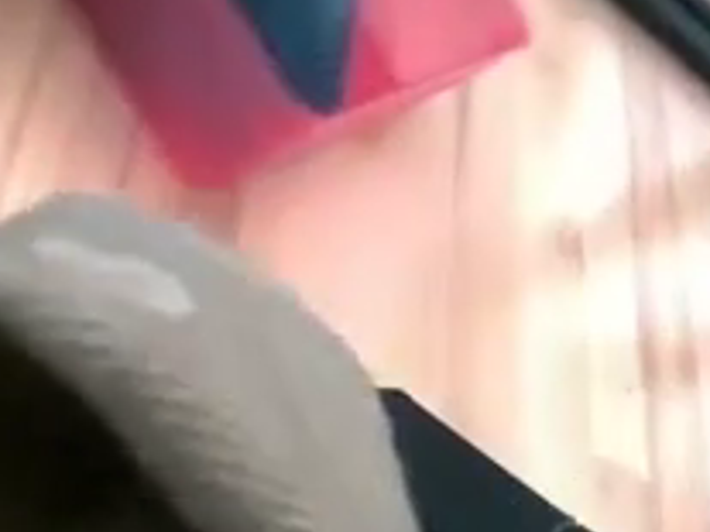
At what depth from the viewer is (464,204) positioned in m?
0.530

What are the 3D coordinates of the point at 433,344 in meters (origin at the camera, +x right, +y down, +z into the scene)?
(0.031, 0.033, 0.467)

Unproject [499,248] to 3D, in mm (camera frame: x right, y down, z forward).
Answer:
(66, -8, 532)

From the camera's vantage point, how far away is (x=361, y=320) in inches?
17.38

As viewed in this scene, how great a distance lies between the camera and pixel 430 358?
46.0 cm

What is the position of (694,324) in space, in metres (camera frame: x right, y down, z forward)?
(0.188, 0.032, 0.639)

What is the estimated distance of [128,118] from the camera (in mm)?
401

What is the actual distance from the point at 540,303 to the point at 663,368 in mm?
98

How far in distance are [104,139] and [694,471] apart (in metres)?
0.346

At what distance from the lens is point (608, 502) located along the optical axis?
1.654ft

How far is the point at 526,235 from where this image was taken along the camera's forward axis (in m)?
0.554

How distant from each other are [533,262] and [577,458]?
3.89 inches

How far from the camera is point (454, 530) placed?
76 millimetres

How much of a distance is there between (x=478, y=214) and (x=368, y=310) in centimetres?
10.9

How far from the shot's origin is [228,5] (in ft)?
1.167

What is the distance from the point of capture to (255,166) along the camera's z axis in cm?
39.8
